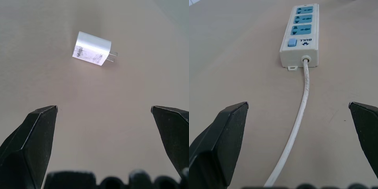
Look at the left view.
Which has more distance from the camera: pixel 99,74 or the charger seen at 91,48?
pixel 99,74
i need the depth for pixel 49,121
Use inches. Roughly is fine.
3 inches
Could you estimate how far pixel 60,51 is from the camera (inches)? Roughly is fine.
9 inches
